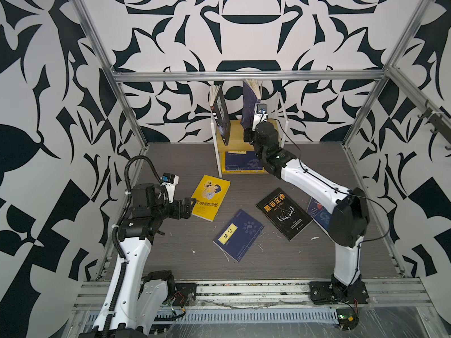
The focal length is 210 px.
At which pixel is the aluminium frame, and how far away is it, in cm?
(121, 77), 95.1 cm
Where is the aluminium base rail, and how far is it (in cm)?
(401, 293), 77.4 cm
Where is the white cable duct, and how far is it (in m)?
(308, 316), 0.716 m
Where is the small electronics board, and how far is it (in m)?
(348, 319), 0.713 m
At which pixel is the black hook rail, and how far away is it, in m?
(441, 126), 0.664 m
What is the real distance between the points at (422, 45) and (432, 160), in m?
0.426
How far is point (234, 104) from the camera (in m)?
1.082
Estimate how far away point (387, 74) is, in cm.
92.3
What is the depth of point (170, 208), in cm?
67.7
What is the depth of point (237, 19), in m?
0.807
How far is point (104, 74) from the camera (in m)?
0.934
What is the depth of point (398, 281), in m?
0.794
